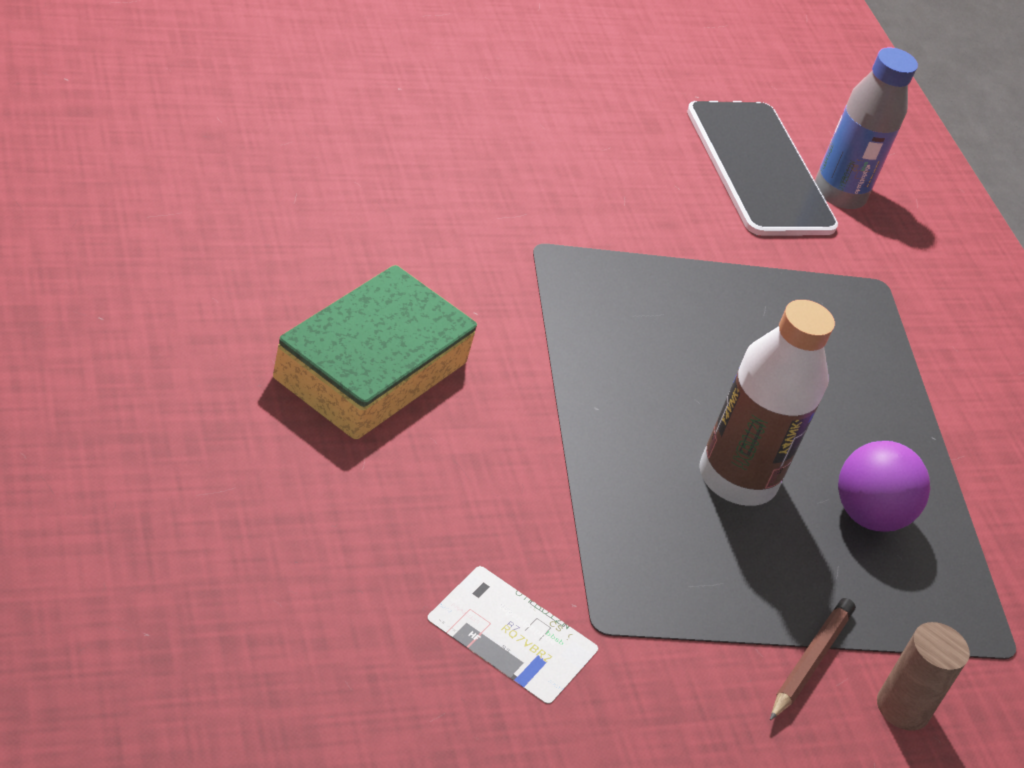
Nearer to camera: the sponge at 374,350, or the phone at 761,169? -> sponge
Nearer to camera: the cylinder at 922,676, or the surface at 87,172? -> cylinder at 922,676
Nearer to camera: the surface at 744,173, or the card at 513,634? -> card at 513,634
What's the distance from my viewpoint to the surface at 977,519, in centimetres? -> 120.5
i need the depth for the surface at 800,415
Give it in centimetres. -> 111.1
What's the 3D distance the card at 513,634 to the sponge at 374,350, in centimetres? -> 20.4
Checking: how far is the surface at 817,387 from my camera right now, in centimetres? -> 110.3
